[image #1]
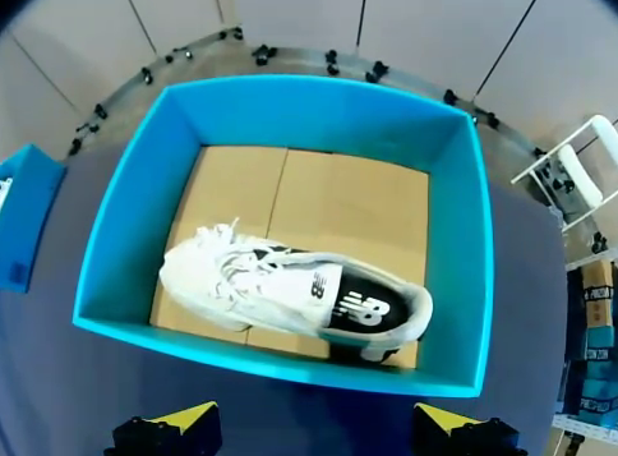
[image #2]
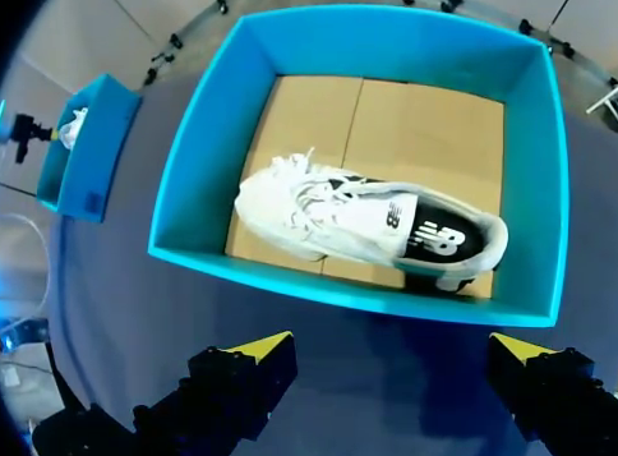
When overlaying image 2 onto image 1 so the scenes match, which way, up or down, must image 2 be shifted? Down
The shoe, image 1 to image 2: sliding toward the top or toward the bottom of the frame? Toward the top
